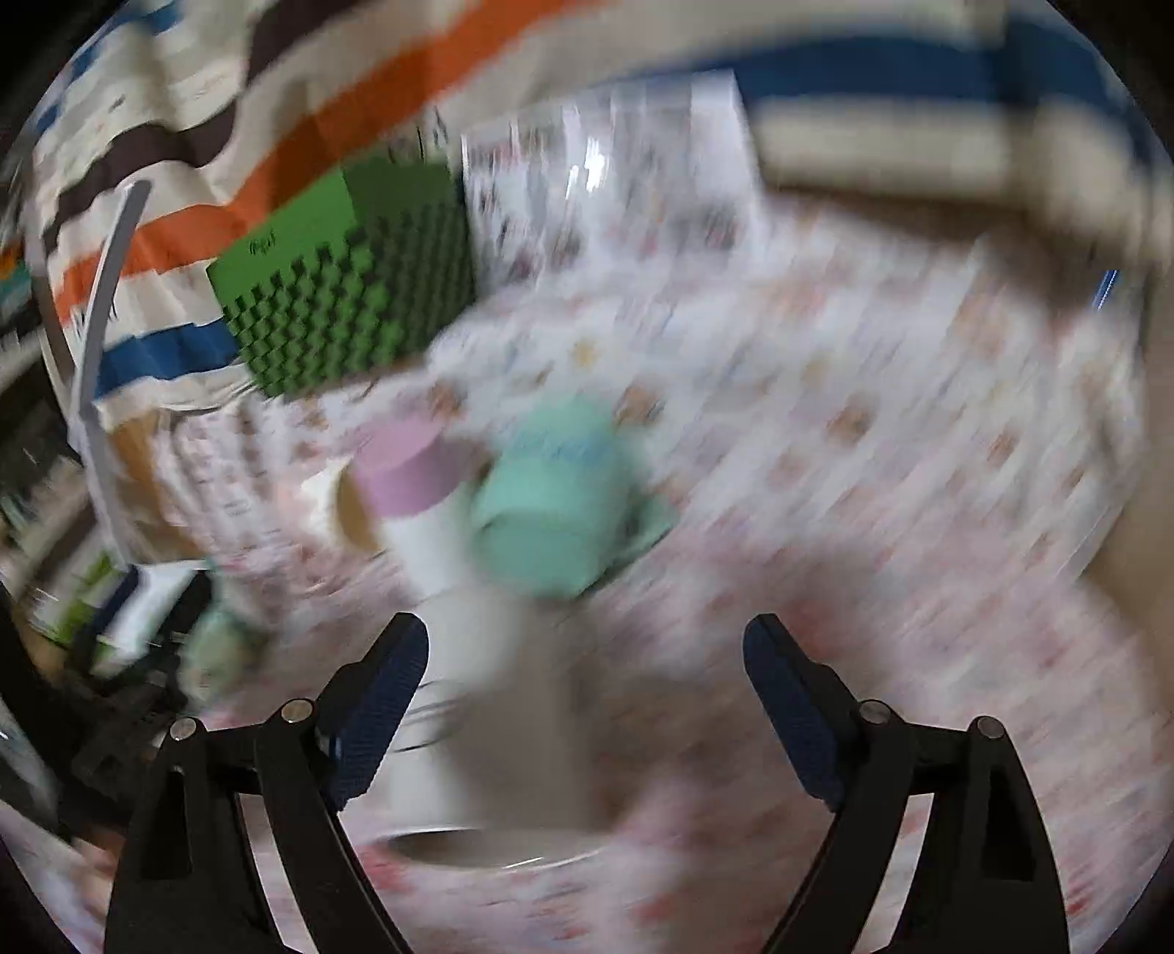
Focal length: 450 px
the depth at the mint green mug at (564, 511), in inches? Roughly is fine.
9 in.
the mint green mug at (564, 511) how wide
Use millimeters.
It's about 109 mm across.
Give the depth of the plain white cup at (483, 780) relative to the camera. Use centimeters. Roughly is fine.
It's roughly 12 cm from the lens.
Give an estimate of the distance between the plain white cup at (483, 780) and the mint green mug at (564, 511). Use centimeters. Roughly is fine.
About 14 cm apart.
